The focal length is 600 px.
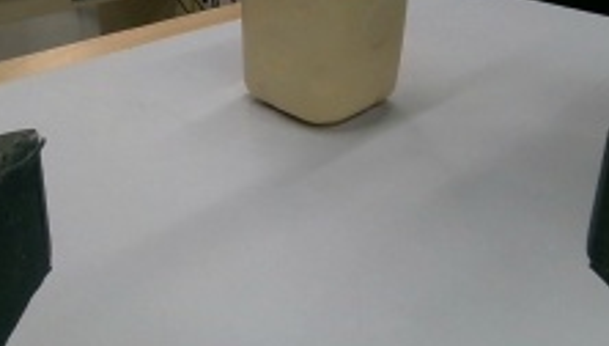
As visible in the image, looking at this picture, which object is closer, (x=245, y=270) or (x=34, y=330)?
(x=34, y=330)

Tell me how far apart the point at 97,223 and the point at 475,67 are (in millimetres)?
312

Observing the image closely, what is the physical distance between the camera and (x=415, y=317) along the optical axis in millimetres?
241

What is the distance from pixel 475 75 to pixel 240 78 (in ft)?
0.574

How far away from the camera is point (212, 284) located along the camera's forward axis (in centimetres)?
24.9

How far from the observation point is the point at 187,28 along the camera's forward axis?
0.568m

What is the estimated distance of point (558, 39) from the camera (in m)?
0.521

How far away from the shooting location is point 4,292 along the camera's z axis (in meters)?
0.081

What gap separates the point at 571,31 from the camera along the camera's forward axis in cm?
54.1

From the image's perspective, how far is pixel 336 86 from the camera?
350mm

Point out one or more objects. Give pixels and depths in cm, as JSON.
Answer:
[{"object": "cup", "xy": [325, 15], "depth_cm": 32.4}]

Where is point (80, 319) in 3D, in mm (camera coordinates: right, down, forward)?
(-87, 56, 228)

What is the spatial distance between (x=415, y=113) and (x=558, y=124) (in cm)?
8.7

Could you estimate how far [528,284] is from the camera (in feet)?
0.855

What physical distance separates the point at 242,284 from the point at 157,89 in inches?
8.00

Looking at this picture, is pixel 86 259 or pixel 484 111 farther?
pixel 484 111

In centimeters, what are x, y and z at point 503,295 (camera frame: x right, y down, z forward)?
(7.9, 4.9, 25.3)

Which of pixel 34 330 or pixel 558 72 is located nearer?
pixel 34 330
